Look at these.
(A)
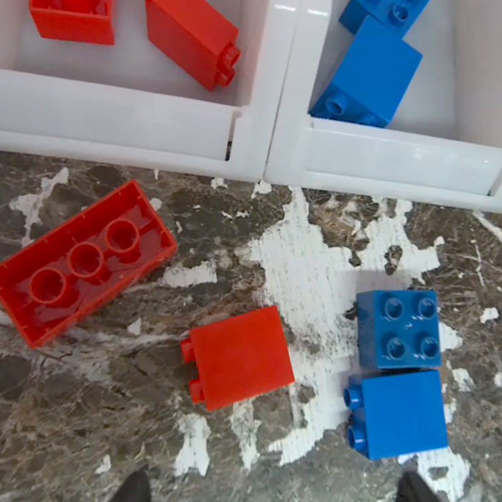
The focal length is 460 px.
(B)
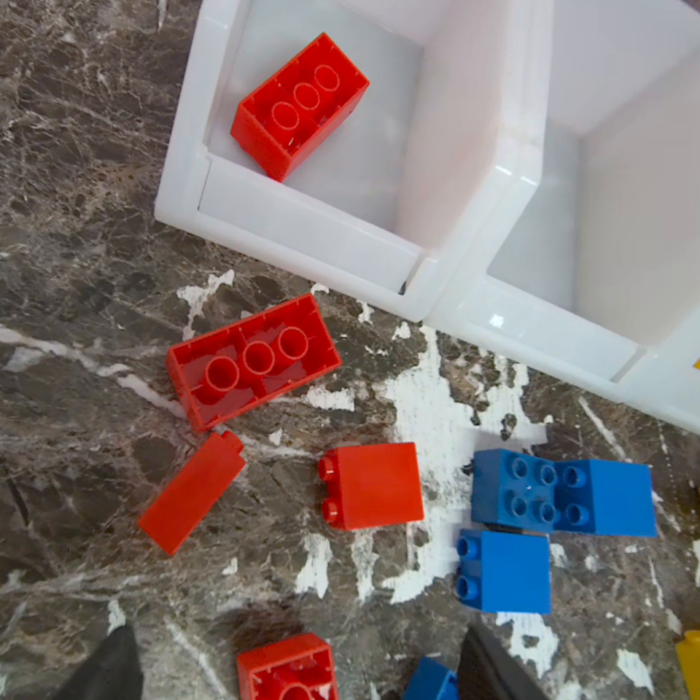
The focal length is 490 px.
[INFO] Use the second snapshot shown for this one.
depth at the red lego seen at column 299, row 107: 22.4cm.
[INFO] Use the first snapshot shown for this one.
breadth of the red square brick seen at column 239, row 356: 3.8cm.
